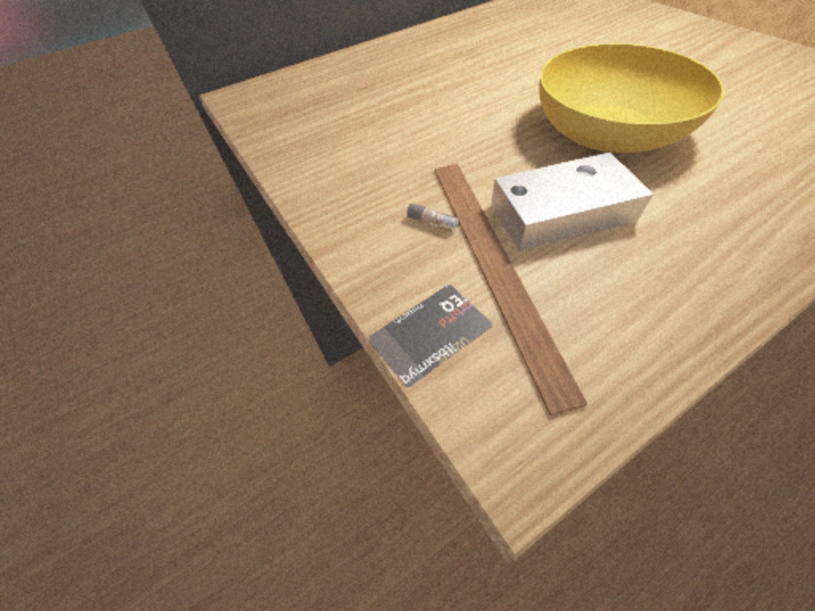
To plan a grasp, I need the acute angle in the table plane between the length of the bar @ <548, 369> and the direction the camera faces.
9 deg

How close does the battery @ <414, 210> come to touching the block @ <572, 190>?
41 mm

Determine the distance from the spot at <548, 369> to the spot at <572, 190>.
171 mm

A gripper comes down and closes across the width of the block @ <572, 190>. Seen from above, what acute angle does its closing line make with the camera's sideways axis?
80 deg

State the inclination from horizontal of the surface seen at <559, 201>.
0 deg

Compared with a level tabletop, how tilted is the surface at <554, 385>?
0 deg

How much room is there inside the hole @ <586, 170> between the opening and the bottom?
6 mm

